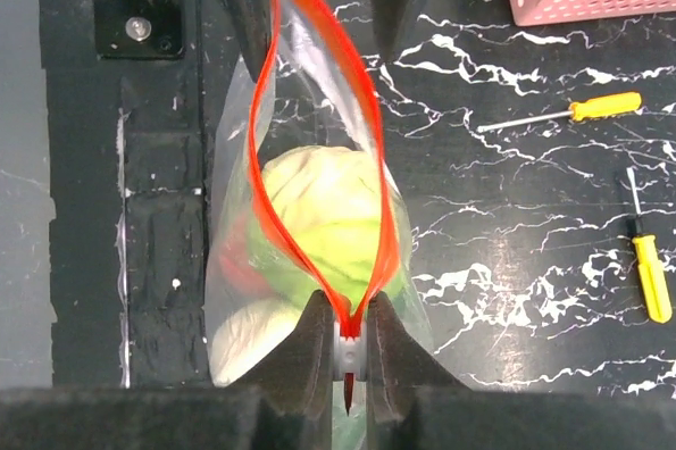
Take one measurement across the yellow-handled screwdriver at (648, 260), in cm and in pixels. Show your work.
Physical span: about 14.9 cm
Opposite edges: (631, 167), (661, 323)
Span in the image = sqrt((661 - 631)^2 + (323 - 167)^2) = 159 px
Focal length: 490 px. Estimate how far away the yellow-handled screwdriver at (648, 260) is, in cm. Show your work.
Distance = focal length * physical span / span in the image = 490 * 14.9 / 159 = 45.9 cm
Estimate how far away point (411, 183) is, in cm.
44.0
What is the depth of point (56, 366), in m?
0.380
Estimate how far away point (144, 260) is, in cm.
39.9
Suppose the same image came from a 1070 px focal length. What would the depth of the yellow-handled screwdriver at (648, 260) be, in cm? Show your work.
Distance = focal length * physical span / span in the image = 1070 * 14.9 / 159 = 100.3 cm
